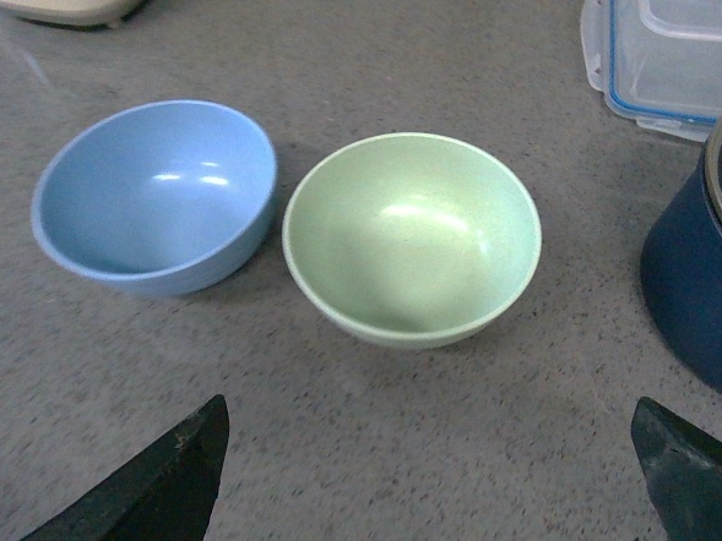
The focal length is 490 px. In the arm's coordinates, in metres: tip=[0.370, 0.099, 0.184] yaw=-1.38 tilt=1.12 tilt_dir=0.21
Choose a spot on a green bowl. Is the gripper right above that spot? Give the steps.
Green bowl: pixel (411, 231)
Spot straight below the gripper: (409, 531)
Offset right in the picture ≈ 0.005 m
Offset up in the picture ≈ 0.172 m
Picture right, in the arm's axes = (cos(yaw), sin(yaw)) = (cos(-1.38), sin(-1.38)) = (0.190, -0.982)
Picture up, in the arm's axes = (-sin(yaw), cos(yaw)) = (0.982, 0.190)
Move = offset right * picture right + offset up * picture up = 0.005 * (0.190, -0.982) + 0.172 * (0.982, 0.190) = (0.170, 0.028) m
Target = tip + move = (0.370, 0.099) + (0.170, 0.028) = (0.540, 0.127) m
Length of the move = sqrt(0.170^2 + 0.028^2) = 0.172 m
Lined up (within 0.02 m)? 0.172 >= 0.02, so no
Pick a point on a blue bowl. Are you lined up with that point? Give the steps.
Blue bowl: pixel (155, 205)
Spot straight below the gripper: (409, 531)
Offset right in the picture ≈ -0.162 m
Offset up in the picture ≈ 0.190 m
Picture right, in the arm's axes = (cos(yaw), sin(yaw)) = (cos(-1.38), sin(-1.38)) = (0.190, -0.982)
Picture up, in the arm's axes = (-sin(yaw), cos(yaw)) = (0.982, 0.190)
Move = offset right * picture right + offset up * picture up = -0.162 * (0.190, -0.982) + 0.190 * (0.982, 0.190) = (0.156, 0.195) m
Target = tip + move = (0.370, 0.099) + (0.156, 0.195) = (0.526, 0.294) m
Length of the move = sqrt(0.156^2 + 0.195^2) = 0.250 m
Lined up (within 0.02 m)? 0.250 >= 0.02, so no
